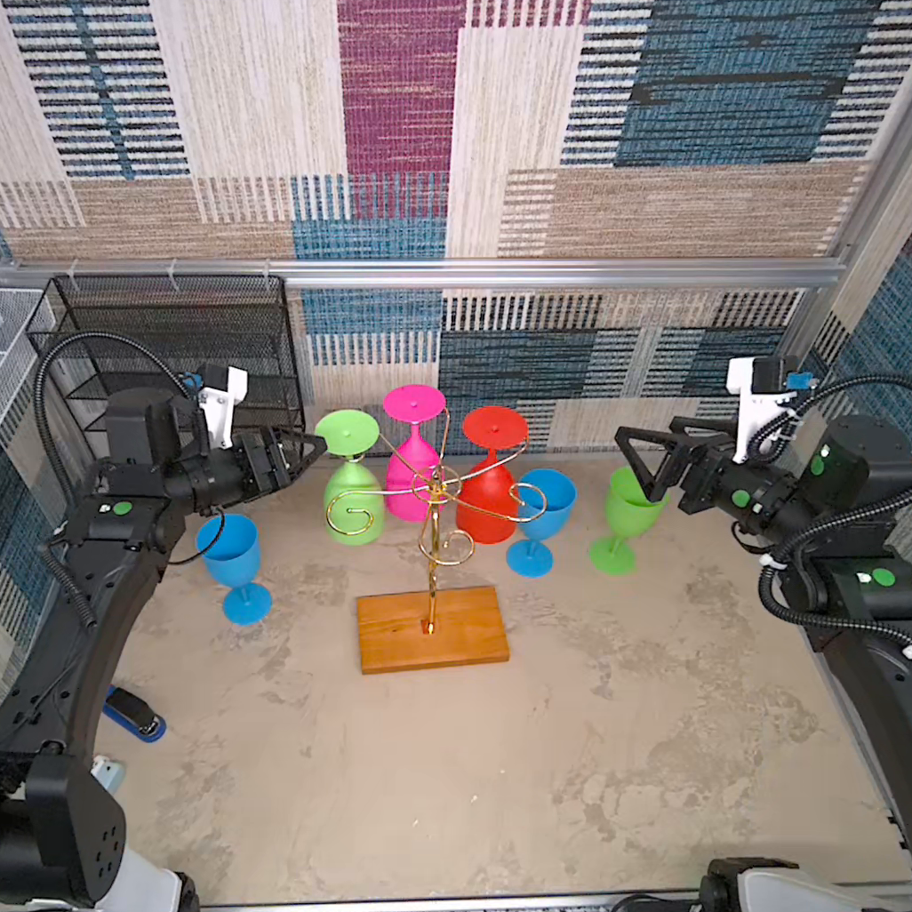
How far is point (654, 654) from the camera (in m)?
0.975
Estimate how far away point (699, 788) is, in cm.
85.9
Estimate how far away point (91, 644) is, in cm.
48.7
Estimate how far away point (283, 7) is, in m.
0.720
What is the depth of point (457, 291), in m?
1.011
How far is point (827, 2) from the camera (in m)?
0.737
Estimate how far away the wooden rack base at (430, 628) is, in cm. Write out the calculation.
Real size ≈ 22.0 cm
Endpoints: (356, 636), (504, 621)
Size in the image = √((504 − 356)² + (636 − 621)²) = 149 px
Focal length ≈ 670 px
Distance = focal length × real size ÷ size in the image = 670 × 22.0 ÷ 149 = 98.9 cm
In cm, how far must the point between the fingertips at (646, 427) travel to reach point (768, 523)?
15.2
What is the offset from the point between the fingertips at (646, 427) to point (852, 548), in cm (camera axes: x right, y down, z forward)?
10.6, 11.8, -15.1
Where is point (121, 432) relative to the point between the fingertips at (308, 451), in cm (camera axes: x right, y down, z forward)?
-14.0, 0.4, -17.7
